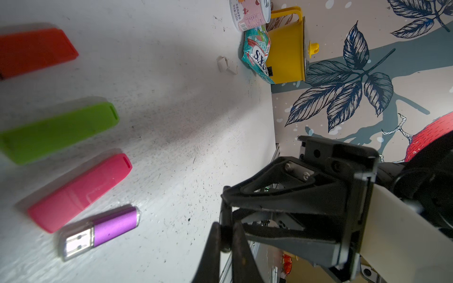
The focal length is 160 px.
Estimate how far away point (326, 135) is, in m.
0.633
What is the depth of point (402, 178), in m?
0.141
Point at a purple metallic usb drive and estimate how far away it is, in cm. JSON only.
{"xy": [112, 224], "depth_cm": 12.0}
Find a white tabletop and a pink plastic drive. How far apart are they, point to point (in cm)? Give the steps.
White tabletop: at (183, 110), depth ≈ 19.9 cm
Pink plastic drive: at (80, 191), depth ≈ 10.4 cm
Offset across the image ≈ 7.8 cm
Depth offset = 19.9 - 10.4 = 9.5 cm
Straight-line distance = √(offset across the image² + depth offset²) = √(7.8² + 9.5²) = 12.3 cm
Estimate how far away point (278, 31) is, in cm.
47.5
